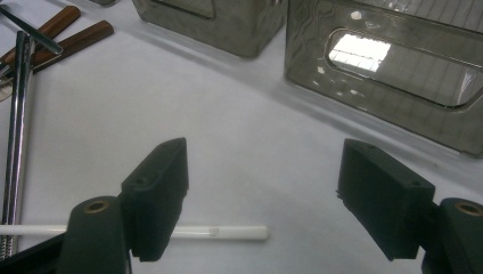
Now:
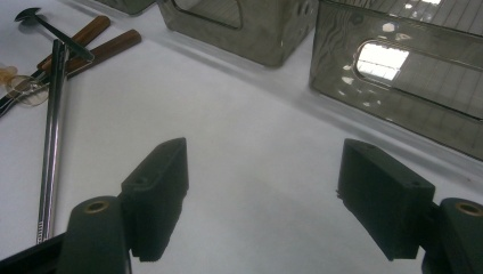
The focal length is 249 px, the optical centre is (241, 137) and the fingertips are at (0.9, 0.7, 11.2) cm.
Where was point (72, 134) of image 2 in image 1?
[39, 131]
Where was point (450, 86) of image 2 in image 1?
[421, 75]
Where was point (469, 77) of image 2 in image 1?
[438, 65]
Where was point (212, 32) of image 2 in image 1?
[186, 23]
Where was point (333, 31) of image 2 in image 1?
[304, 20]
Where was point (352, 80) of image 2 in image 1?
[325, 70]
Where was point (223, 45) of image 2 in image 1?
[198, 36]
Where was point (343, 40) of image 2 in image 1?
[314, 29]
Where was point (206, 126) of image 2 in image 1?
[182, 119]
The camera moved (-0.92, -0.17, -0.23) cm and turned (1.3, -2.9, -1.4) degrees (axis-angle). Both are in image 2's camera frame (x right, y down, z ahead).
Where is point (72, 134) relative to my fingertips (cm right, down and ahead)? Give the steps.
Match in image 1: (39, 131)
Lens distortion: small
Without the rotation = (39, 131) rotated by (-1.3, 2.9, 1.4) degrees = (59, 132)
Shift in x = 59 - 72 = -13 px
Pixels from centre = 59 - 241 = -182 px
Depth = (focal length × move right - pixels from centre × move ahead) / shift = (249 × (-0.92) - (-182) × (-0.23)) / (-13) = (-229.08 - 41.86) / (-13) = -270.94 / (-13) = 20.8 cm
Right of the camera ≈ -14.3 cm
Down from the camera ≈ -0.2 cm
From the fingertips = (right, down, depth) - fingertips = (-14.3, -0.2, 20.8) - (0.9, 0.7, 11.2) = (-15.2, -0.9, 9.6) cm
Between the fingers? no
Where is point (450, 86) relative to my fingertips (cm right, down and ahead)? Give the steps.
Match in image 1: (421, 75)
Lens distortion: small
Without the rotation = (421, 75) rotated by (-1.3, 2.9, 1.4) degrees = (441, 83)
Shift in x = 441 - 450 = -9 px, too small to triangulate
Depth by eye ≈ 19.0 cm
Right of the camera ≈ 16.2 cm
Down from the camera ≈ -3.9 cm
From the fingertips = (right, down, depth) - fingertips = (16.2, -3.9, 19.0) - (0.9, 0.7, 11.2) = (15.3, -4.6, 7.8) cm
Between the fingers? no
